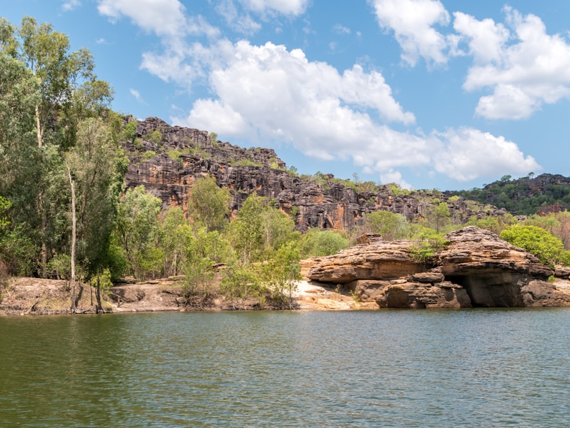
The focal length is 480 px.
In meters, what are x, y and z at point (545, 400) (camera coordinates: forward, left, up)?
(13.51, -7.41, -5.31)

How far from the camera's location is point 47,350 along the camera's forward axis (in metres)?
20.5

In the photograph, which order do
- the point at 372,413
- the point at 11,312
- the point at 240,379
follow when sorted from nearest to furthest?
the point at 372,413 → the point at 240,379 → the point at 11,312

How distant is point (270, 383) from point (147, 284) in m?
38.8

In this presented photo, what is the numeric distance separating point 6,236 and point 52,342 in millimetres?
22809

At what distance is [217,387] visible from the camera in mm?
14642

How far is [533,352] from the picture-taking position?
2138cm

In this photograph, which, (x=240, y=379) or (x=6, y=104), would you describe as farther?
(x=6, y=104)

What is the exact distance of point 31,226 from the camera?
142ft

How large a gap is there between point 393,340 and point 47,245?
34.7 metres

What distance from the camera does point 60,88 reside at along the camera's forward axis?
1964 inches

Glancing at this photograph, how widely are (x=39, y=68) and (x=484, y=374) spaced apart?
4935 centimetres

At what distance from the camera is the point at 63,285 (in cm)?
4233

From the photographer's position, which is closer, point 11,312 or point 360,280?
point 11,312

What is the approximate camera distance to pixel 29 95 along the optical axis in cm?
4211

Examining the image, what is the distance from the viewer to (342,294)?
5746 centimetres

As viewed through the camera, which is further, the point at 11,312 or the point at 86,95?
the point at 86,95

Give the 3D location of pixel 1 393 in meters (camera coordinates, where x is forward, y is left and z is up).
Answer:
(13.27, 7.91, -5.00)

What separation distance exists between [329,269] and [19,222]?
33.1 m

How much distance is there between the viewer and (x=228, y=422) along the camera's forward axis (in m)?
11.2

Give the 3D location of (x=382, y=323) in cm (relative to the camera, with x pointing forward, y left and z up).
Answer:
(3509, -720, -805)

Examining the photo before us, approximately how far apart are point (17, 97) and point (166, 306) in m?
23.2

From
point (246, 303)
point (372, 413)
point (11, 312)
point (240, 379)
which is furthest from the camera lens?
point (246, 303)
